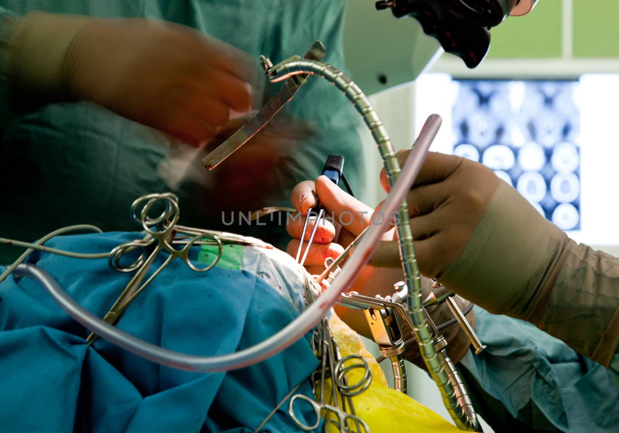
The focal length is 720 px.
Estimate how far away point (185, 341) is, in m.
0.533
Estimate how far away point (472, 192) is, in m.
0.605
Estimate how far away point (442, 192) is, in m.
0.618
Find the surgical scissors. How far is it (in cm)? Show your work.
Pixel: (155, 241)
Edge pixels: (88, 344), (178, 199)
Size in pixels = √((178 − 88)² + (344 − 199)²) = 171 px
Actual size ≈ 13.0 cm
Distance = focal length × actual size ÷ size in pixels = 720 × 13.0 ÷ 171 = 54.7 cm
